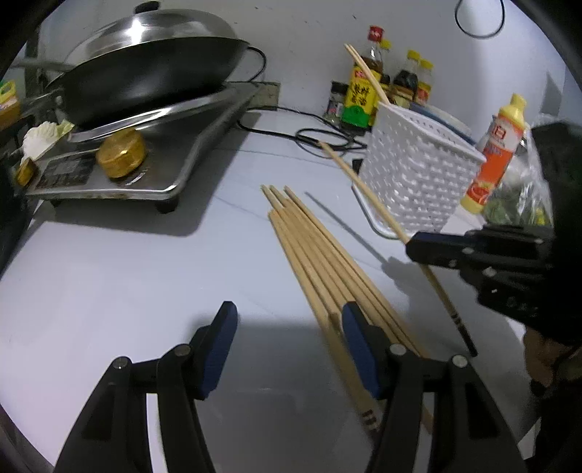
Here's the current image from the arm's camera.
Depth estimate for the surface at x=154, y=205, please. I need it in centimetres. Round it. 21 centimetres
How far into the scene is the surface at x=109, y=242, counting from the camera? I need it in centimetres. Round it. 17 centimetres
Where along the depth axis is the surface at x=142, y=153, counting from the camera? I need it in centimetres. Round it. 13 centimetres
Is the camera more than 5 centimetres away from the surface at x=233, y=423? yes
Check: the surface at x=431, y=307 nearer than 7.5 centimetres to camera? no
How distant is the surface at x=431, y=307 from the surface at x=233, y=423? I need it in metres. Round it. 0.18 metres
